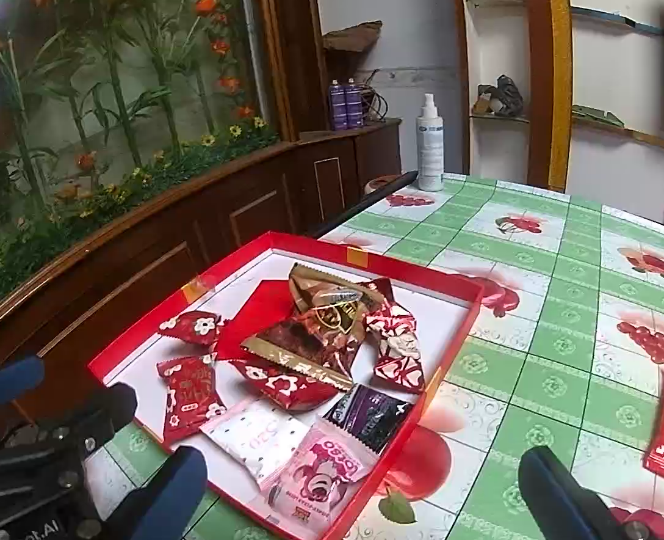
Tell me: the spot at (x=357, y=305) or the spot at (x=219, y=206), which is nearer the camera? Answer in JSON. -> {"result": "spot at (x=357, y=305)"}
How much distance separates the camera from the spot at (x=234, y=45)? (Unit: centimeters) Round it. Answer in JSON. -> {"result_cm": 116}
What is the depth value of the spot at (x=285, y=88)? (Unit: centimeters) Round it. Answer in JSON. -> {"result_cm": 130}
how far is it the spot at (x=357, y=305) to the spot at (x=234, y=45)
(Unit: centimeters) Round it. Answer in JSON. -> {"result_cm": 127}
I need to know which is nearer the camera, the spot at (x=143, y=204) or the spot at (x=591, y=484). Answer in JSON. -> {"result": "spot at (x=591, y=484)"}
